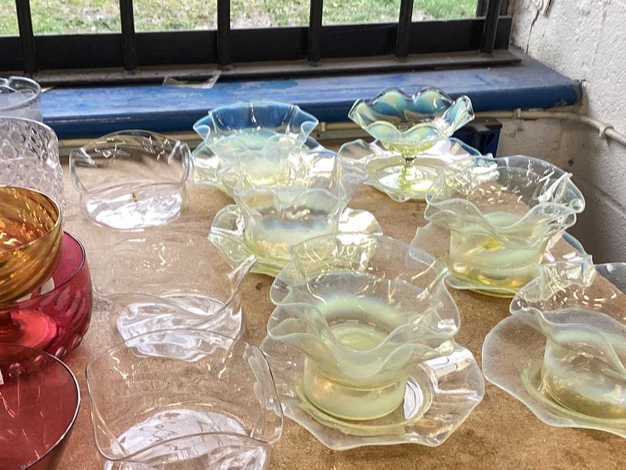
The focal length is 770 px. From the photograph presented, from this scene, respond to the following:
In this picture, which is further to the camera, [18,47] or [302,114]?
[18,47]

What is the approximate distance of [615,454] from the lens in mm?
712

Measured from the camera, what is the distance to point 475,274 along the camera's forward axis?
96 cm

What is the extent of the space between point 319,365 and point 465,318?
0.78ft

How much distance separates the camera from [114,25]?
165 cm

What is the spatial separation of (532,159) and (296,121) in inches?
15.1

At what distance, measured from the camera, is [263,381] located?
2.30ft

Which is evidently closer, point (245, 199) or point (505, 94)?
point (245, 199)

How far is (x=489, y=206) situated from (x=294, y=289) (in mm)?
428

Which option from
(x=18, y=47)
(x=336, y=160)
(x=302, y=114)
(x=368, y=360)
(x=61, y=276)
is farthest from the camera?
(x=18, y=47)

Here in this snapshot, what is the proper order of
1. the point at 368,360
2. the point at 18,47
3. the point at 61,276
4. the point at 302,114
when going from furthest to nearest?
the point at 18,47, the point at 302,114, the point at 61,276, the point at 368,360

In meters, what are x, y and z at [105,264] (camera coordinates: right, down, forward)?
(-0.24, 0.03, 0.90)

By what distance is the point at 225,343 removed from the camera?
0.77 m

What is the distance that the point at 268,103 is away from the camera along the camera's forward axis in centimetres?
131

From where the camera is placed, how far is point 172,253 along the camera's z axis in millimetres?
937

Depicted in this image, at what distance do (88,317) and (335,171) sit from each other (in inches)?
17.1

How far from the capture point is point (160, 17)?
1.67 m

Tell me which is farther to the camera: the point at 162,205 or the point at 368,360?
the point at 162,205

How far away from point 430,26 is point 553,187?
2.71 ft

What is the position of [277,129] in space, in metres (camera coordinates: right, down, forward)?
(-0.06, -0.18, 1.30)

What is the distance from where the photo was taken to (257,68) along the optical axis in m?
1.70

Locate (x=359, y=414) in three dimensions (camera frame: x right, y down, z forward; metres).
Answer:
(0.04, 0.17, 0.71)

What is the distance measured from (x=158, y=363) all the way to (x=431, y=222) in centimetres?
45
